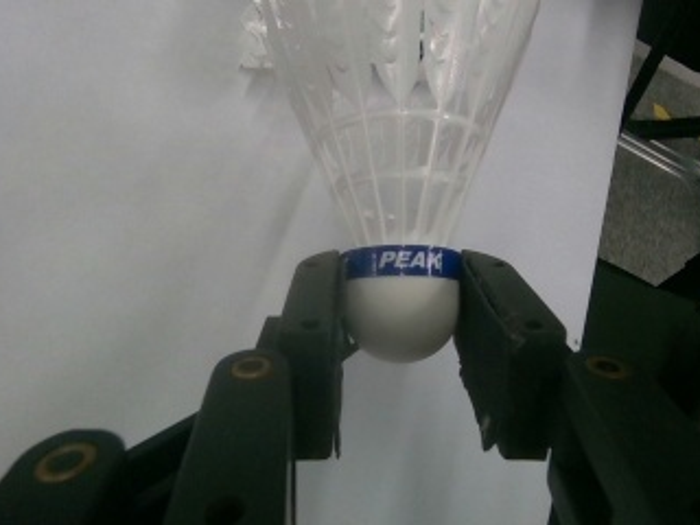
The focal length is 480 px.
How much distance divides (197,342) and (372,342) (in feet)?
0.235

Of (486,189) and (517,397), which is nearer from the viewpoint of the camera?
(517,397)

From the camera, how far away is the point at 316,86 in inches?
3.59

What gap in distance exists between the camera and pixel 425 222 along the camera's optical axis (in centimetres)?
9.2

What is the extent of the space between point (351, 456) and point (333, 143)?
0.315ft

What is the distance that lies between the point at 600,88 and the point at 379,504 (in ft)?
0.724

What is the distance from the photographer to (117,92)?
165mm

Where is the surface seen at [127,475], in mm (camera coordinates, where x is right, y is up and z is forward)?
(-28, -27, 61)

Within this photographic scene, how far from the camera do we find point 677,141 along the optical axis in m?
1.323

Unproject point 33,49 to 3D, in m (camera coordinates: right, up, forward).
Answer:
(-0.109, 0.073, 0.163)

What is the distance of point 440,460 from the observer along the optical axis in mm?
150

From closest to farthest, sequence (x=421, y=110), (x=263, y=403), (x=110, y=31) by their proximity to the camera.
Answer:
(x=263, y=403)
(x=421, y=110)
(x=110, y=31)

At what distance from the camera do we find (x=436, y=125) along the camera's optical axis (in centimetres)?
8.8

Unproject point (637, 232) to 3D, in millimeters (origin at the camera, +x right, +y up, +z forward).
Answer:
(712, 73, 1165)

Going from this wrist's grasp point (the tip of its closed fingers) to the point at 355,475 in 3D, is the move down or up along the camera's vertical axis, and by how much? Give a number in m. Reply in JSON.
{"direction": "down", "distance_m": 0.056}

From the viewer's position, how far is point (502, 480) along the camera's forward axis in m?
0.153

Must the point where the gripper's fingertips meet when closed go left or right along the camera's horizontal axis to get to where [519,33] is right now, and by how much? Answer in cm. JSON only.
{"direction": "right", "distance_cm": 2.2}

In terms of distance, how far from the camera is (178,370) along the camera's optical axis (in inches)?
5.47

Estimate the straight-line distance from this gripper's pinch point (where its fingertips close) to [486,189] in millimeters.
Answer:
103

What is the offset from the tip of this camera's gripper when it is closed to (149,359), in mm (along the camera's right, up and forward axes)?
(-69, -21, 25)

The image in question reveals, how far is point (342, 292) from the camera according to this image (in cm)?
9.3

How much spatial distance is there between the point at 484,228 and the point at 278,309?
0.089 meters

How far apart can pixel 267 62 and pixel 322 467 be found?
0.148 m

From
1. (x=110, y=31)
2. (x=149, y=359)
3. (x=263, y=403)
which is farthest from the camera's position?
(x=110, y=31)

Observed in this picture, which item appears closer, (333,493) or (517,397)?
(517,397)

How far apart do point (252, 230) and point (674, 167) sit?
147.7 cm
